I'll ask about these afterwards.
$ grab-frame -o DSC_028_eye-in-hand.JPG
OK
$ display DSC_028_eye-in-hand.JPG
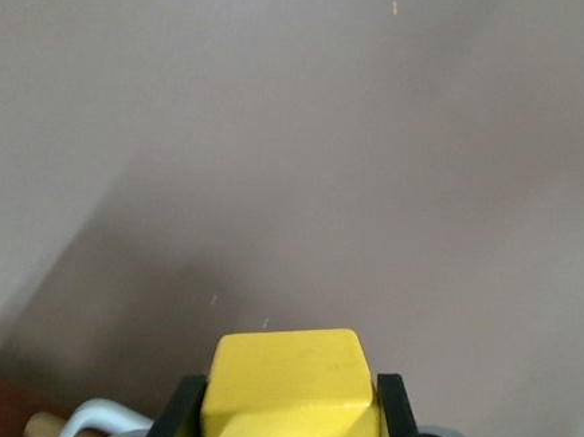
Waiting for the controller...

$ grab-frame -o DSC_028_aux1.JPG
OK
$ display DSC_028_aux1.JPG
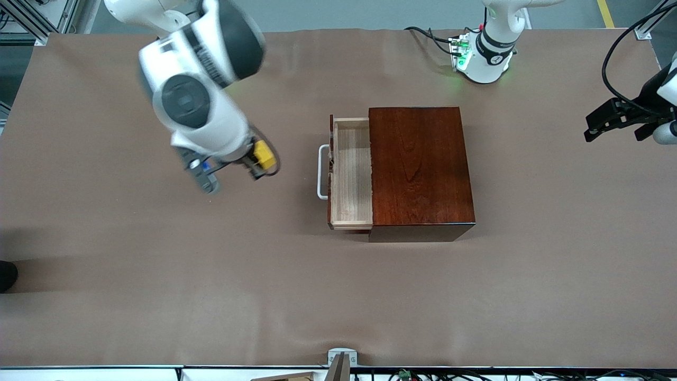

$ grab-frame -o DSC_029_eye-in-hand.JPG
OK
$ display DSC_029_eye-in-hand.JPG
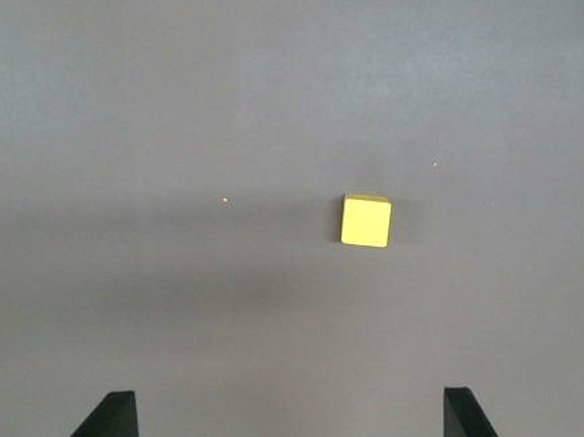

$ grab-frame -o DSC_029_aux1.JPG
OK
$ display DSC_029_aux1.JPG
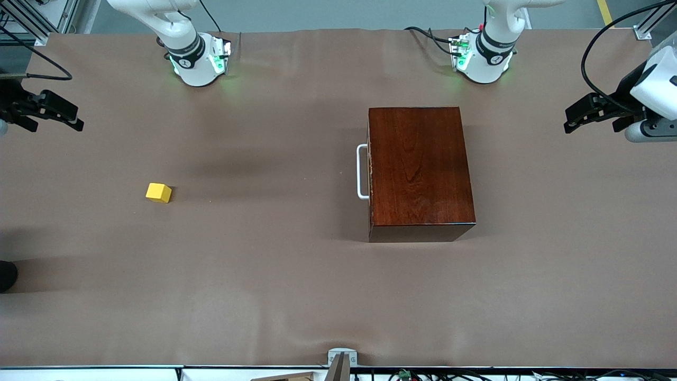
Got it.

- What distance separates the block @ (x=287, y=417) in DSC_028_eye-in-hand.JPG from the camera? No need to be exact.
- 6in
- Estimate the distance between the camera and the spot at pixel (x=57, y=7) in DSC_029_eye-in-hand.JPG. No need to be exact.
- 23in
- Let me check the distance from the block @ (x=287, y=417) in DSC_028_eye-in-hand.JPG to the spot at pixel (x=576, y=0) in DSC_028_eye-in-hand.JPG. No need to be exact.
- 20in
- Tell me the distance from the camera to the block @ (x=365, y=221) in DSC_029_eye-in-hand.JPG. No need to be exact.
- 22in
